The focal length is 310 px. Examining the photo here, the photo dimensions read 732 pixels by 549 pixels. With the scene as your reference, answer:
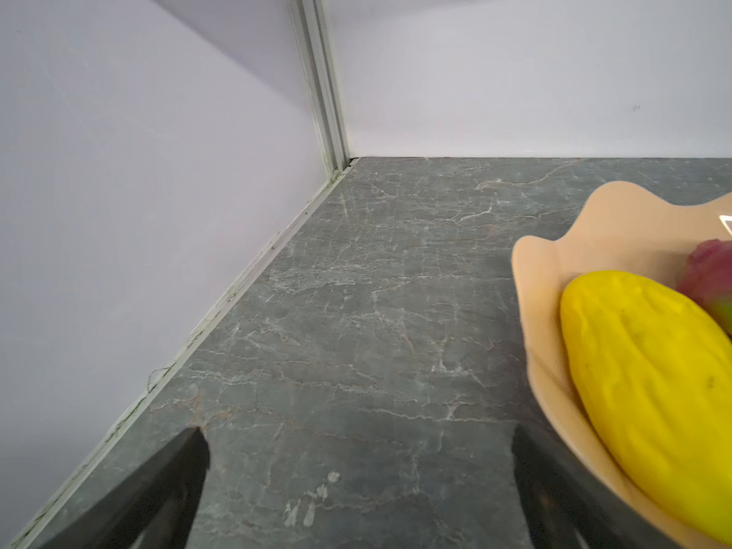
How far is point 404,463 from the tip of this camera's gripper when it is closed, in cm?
11.0

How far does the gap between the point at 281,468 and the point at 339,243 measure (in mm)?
216

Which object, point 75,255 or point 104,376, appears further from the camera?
point 104,376

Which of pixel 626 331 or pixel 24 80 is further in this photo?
pixel 24 80

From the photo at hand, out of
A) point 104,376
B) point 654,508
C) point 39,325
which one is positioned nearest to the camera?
point 654,508

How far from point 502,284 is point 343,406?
0.163 m

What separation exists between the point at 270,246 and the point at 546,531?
404mm

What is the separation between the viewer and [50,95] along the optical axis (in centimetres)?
21.0

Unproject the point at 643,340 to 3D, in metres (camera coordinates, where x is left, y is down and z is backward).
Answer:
(-0.118, 0.026, -0.139)

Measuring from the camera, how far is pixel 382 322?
0.262 meters

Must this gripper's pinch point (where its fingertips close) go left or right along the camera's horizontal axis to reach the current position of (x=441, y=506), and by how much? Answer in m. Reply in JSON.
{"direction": "right", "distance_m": 0.046}

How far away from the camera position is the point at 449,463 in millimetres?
182

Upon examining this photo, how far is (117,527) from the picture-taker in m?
0.060

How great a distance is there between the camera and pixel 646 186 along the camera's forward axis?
33.4 centimetres

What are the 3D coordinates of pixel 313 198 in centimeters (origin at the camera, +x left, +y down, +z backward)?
(8.8, -11.7, -50.2)

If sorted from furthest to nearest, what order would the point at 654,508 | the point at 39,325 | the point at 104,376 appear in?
the point at 104,376 > the point at 39,325 > the point at 654,508

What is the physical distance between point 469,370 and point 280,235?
0.321 metres

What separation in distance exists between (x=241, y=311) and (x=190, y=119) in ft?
0.633

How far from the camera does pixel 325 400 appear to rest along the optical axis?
22.1cm

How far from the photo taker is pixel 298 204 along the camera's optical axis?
474 millimetres

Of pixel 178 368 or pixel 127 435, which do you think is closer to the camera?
pixel 127 435

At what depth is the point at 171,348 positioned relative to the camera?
0.304 meters

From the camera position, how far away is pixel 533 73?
38.2 centimetres

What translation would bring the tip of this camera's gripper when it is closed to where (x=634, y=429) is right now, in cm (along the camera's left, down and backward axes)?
(-10.9, 0.6, -3.0)

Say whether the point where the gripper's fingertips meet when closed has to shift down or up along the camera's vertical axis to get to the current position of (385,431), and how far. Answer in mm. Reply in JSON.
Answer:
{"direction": "down", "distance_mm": 44}

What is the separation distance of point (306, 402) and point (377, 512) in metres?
0.079

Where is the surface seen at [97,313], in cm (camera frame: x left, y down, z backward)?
(23.5, 3.1, -25.7)
